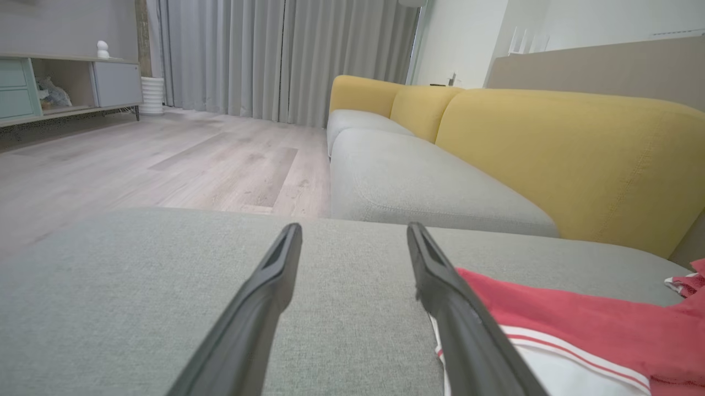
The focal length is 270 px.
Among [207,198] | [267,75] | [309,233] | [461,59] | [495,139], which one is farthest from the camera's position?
[267,75]

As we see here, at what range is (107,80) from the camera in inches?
75.40

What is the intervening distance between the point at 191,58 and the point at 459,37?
295.2cm

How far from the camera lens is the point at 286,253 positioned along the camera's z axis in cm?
8.6

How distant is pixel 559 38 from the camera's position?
1466mm

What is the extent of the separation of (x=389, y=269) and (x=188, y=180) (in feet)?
4.586

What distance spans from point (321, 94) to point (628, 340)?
11.858 ft

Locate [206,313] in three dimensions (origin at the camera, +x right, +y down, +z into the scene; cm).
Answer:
(-11.9, 8.6, 21.7)

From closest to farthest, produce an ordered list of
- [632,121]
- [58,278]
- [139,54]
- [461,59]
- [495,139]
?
[58,278], [632,121], [495,139], [461,59], [139,54]

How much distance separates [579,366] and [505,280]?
0.119 metres

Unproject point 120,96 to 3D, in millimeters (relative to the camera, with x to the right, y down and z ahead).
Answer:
(-1847, -901, 2066)

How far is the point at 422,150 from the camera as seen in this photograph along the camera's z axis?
1147 mm

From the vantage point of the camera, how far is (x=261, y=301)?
0.232 feet

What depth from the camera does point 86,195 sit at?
3.512 feet

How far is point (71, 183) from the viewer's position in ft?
3.740

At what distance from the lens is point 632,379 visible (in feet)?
0.615

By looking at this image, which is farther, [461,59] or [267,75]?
[267,75]

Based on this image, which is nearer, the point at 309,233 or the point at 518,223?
the point at 309,233

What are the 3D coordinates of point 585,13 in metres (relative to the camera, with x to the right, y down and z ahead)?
(1.214, -1.023, 1.317)

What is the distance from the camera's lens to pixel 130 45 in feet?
8.271

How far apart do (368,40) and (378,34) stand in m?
0.130

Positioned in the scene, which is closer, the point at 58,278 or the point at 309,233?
the point at 58,278

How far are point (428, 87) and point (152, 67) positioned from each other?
2.716 metres
